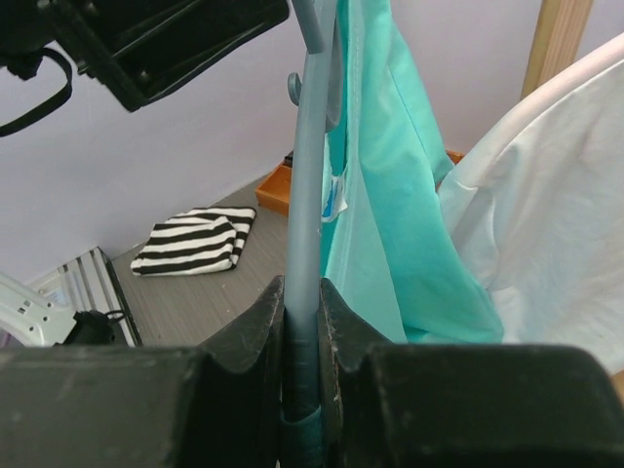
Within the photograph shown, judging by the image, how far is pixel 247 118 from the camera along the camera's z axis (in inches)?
33.39

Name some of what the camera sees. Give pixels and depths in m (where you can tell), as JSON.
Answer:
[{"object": "hanger", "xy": [308, 195]}, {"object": "striped cloth", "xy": [195, 244], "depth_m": 0.767}, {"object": "t-shirt", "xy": [400, 195]}]

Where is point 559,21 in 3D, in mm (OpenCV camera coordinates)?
(222, -191, 334)

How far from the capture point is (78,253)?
0.81m

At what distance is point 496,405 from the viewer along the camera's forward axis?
3.0cm

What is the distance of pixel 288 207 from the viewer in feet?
2.50

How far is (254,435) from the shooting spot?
6.3 cm

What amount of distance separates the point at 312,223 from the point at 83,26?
0.380 ft

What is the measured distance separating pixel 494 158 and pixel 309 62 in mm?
167

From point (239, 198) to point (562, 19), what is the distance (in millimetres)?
659

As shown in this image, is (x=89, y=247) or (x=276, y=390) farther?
(x=89, y=247)

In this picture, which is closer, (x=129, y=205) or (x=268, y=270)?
(x=268, y=270)

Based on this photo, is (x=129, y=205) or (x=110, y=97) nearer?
(x=110, y=97)

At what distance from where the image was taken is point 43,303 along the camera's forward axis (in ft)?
1.63

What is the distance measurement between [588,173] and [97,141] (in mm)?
743

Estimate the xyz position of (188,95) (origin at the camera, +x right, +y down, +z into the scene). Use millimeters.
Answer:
(-232, -282, 749)

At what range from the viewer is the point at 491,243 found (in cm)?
31.4

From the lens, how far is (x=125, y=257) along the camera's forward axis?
801mm
